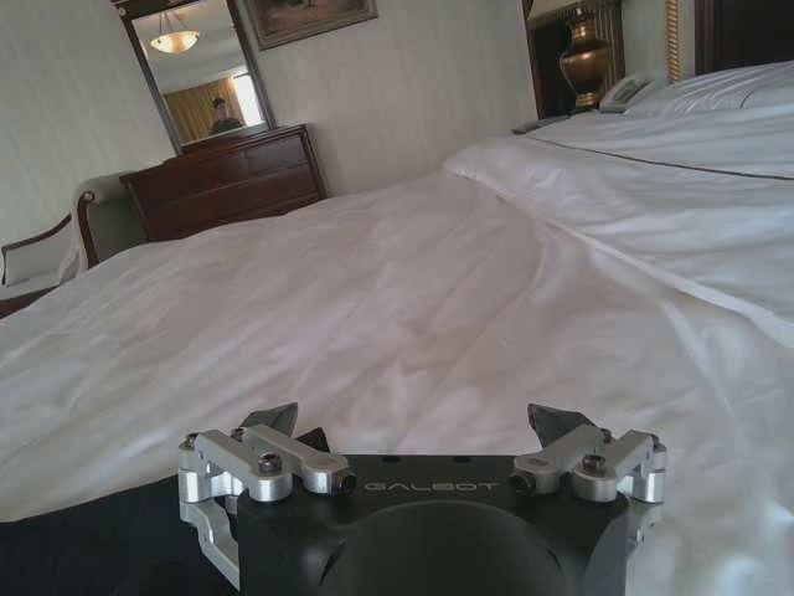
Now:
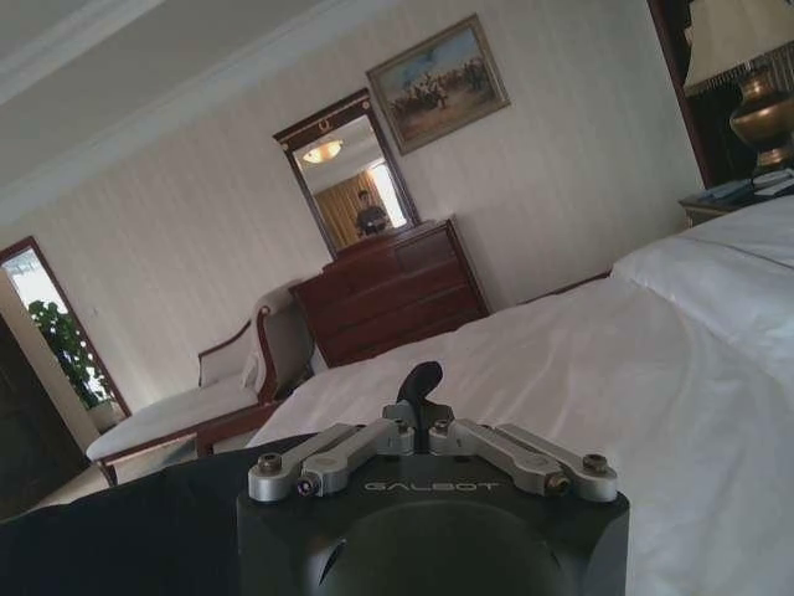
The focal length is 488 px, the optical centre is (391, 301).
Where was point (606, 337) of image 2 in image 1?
[416, 201]
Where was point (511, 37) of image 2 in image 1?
out of view
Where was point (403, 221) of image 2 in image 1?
[258, 123]
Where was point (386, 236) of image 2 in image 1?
[238, 136]
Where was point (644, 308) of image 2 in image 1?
[454, 185]
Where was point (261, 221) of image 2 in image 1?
[89, 99]
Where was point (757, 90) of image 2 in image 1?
[583, 34]
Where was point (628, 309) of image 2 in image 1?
[442, 187]
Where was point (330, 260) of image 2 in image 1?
[173, 154]
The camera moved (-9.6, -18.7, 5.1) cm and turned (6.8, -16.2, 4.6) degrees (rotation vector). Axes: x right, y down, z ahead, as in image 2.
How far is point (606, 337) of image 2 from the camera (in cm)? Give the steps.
Match in image 1: (416, 201)
Lens distortion: small
Corrected for the turn = (416, 201) rotated by (-6.8, 16.2, -4.6) degrees = (552, 249)
Shift in y = 249 - 337 = -88 px
Pixels from centre = 249 - 301 = -52 px
Depth = (focal length * move down - pixels from centre * move ahead) / shift = (488 * (-18.7) - (-52) * 5.1) / (-88) = (-9125.6 - (-265.2)) / (-88) = -8860.4 / (-88) = 100.7 cm
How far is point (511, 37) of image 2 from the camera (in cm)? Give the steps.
Match in image 1: out of view, so can't triangulate
Depth ≈ 308.9 cm
